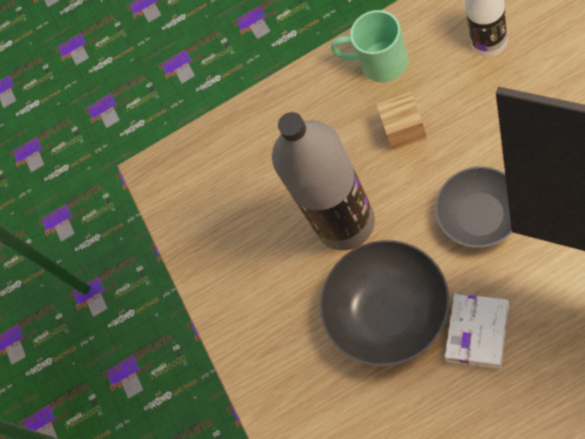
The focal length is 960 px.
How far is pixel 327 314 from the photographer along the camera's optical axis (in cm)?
128.5

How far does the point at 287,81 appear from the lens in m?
1.479

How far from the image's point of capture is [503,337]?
122.6cm

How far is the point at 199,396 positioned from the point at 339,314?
2.883ft

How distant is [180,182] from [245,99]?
0.538 ft

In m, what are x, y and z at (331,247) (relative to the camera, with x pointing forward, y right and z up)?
(1.356, 0.055, -0.040)

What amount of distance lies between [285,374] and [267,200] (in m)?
0.263

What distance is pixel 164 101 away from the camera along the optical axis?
7.883 feet

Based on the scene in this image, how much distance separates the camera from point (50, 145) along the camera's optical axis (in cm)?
244.1

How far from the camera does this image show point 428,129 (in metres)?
1.389

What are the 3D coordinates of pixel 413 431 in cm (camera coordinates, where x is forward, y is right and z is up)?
(123.7, 15.6, -27.5)

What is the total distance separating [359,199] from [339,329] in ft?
0.585

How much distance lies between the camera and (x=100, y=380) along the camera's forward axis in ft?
7.122

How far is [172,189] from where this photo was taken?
4.790ft

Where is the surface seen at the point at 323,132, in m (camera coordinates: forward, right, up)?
(1.132, 0.037, 0.103)

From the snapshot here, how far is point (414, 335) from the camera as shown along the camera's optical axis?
1275mm
